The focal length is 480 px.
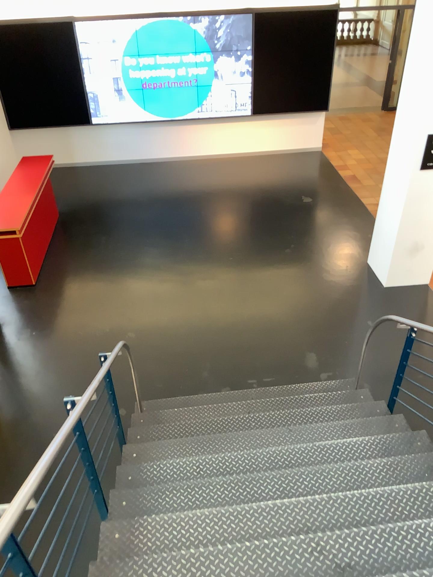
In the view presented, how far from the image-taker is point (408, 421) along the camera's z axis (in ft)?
11.8

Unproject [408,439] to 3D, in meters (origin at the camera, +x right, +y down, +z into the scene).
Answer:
(1.32, 1.08, 3.28)

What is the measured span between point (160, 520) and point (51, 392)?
270cm

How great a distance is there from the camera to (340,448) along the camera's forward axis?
10.7 feet

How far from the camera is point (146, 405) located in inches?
181

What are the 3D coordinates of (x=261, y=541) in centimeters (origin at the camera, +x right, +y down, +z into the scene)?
(22, 126, 232)

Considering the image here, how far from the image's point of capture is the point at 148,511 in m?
2.67

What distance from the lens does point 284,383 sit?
16.2 feet

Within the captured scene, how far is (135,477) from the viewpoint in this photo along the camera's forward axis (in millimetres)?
3074

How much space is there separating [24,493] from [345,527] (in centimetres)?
167

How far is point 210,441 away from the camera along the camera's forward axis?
11.7ft

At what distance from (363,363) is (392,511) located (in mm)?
1902

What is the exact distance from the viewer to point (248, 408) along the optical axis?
13.9 feet

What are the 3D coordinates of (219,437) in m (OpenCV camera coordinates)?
(0.02, 1.18, 3.64)

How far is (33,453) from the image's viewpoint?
14.7 feet
